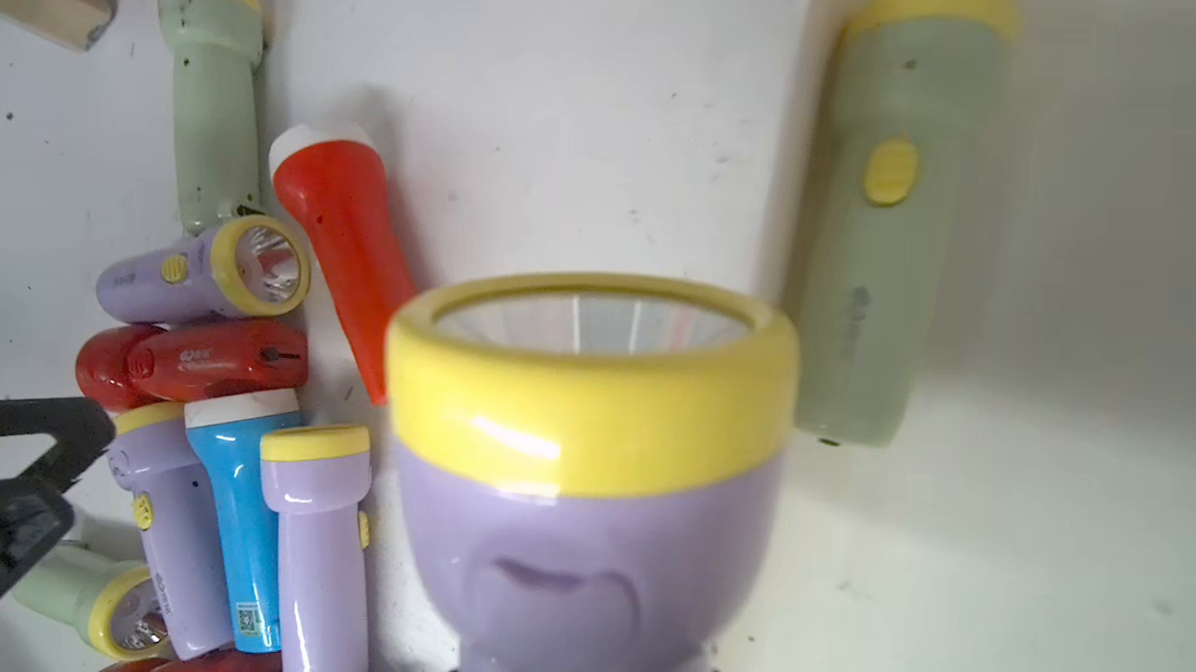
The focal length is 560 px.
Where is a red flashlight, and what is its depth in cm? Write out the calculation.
Pixel: (137, 365)
Opposite edges: (76, 375), (306, 344)
Span in pixels = sqrt((306 - 76)^2 + (375 - 344)^2) = 232 px
Actual span: about 12.4 cm
Distance from the camera = focal length * actual span / span in pixels = 560 * 12.4 / 232 = 29.9 cm
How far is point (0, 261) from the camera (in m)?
0.409
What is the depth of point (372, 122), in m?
0.281
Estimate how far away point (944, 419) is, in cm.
18.2
